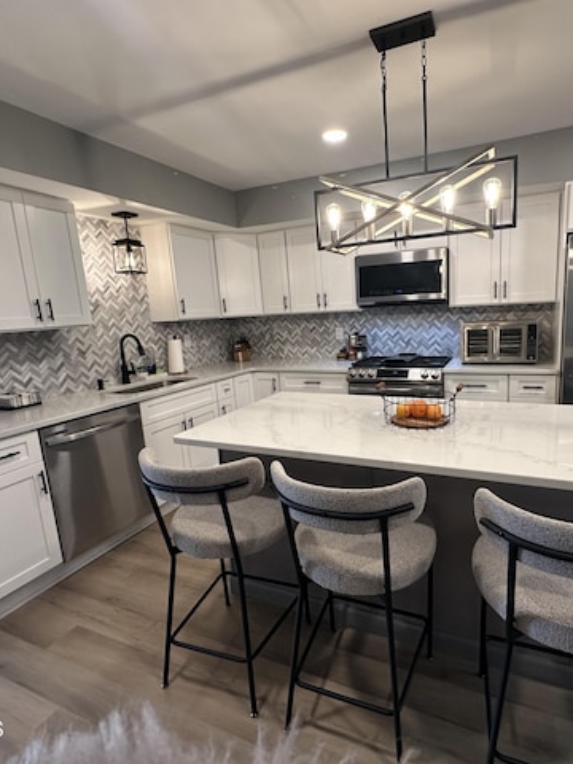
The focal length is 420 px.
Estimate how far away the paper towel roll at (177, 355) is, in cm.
378.9
